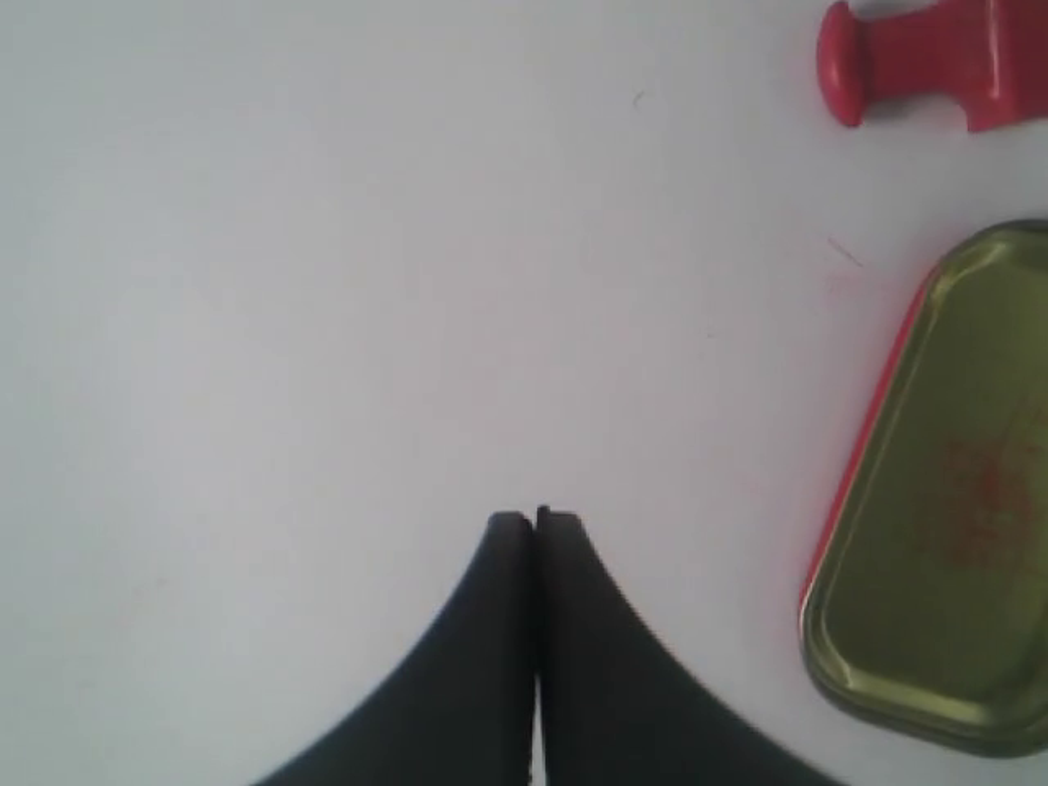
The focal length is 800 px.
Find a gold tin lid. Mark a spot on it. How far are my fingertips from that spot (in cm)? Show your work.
Where the fingertips would meet: at (532, 571), depth ≈ 12.0 cm
Gold tin lid: at (926, 593), depth ≈ 21.7 cm
Ahead = object depth − fingertip depth = 21.7 − 12.0 = 9.7 cm
Right of the fingertips ≈ 10.6 cm
Down from the fingertips ≈ 3.1 cm
Straight-line distance = √(ahead² + right² + down²) = √(9.7² + 10.6² + 3.1²) = 14.7 cm
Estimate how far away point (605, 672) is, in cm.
7.6
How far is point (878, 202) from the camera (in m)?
0.209
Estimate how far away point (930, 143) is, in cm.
20.9
